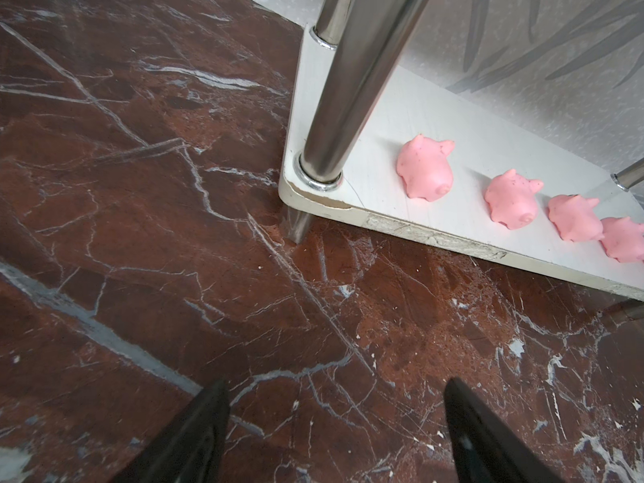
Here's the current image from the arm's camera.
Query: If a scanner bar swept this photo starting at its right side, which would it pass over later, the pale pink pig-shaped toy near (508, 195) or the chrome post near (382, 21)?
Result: the chrome post
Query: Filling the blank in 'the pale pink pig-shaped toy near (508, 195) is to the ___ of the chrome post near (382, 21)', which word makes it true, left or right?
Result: right
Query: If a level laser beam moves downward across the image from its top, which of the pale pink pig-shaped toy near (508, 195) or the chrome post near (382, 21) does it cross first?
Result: the chrome post
